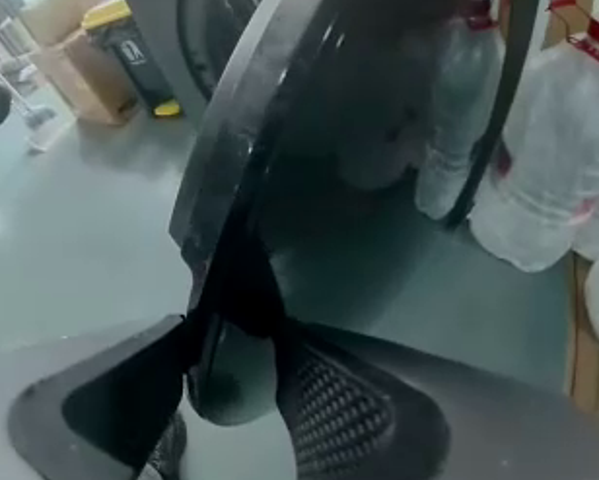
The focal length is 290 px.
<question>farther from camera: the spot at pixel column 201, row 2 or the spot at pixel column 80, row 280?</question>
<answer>the spot at pixel column 80, row 280</answer>
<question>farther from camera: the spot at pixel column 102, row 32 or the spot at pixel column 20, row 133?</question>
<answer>the spot at pixel column 20, row 133</answer>
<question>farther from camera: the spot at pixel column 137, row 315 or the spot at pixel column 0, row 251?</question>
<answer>the spot at pixel column 0, row 251</answer>
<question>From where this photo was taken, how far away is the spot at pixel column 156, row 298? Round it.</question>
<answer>about 79 centimeters</answer>
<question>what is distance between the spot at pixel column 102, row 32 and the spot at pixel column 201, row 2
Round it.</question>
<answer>about 79 centimeters</answer>
